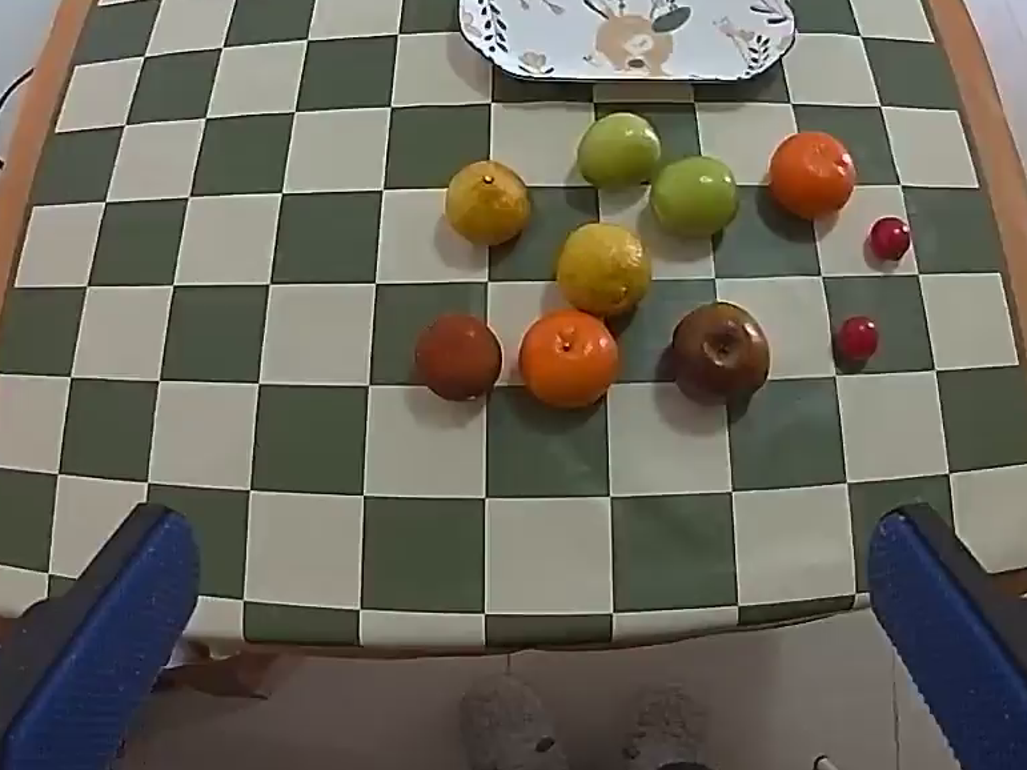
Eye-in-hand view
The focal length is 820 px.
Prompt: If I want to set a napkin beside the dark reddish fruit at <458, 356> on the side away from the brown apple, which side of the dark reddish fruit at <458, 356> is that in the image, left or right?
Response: Left

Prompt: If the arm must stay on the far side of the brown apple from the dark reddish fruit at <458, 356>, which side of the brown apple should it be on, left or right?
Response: Right

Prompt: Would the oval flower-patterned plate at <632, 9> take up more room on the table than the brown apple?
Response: Yes

